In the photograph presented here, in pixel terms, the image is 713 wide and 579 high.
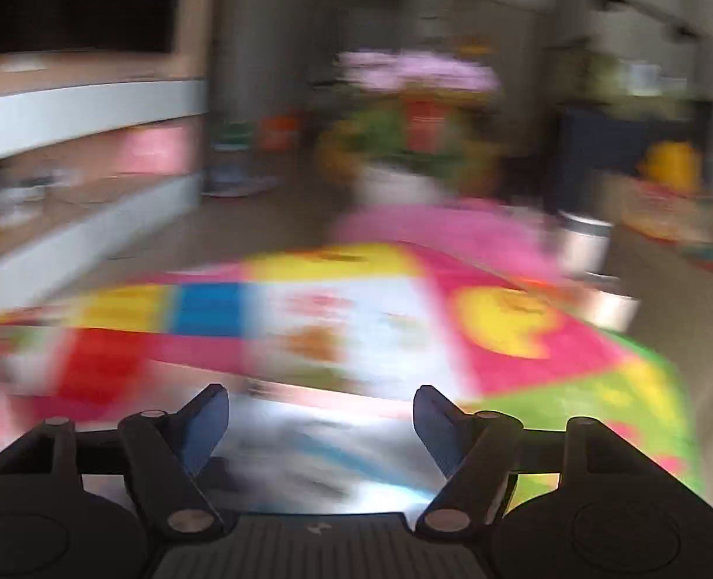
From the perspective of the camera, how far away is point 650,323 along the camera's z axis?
1204mm

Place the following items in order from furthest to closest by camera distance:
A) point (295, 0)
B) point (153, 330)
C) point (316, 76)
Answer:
point (316, 76)
point (295, 0)
point (153, 330)

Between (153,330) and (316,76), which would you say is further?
(316,76)

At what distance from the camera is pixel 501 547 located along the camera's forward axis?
5.0 cm

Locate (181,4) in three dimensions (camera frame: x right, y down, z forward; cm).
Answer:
(-89.1, -151.9, 180.5)

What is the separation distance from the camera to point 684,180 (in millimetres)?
1620

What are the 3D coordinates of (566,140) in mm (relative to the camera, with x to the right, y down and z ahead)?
(1027, -714, 1851)

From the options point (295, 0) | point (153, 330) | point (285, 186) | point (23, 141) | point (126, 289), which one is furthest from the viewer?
point (295, 0)

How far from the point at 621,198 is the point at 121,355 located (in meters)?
1.946

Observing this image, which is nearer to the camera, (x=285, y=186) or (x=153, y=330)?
(x=153, y=330)

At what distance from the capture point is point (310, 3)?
4.199 metres

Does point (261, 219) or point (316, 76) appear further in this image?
point (316, 76)

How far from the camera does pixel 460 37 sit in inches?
185.15

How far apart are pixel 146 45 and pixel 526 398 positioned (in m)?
2.157

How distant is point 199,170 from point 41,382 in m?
2.285

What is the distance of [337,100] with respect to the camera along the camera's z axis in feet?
17.558

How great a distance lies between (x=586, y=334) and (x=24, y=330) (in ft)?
2.036

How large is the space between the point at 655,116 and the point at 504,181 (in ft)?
6.613

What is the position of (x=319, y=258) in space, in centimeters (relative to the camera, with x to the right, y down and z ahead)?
(-4.7, -3.9, 55.2)

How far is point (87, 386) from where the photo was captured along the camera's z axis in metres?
0.312

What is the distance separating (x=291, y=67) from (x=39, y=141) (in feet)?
12.080

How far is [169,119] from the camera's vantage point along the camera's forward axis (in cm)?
197.8

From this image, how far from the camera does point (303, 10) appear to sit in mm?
4092
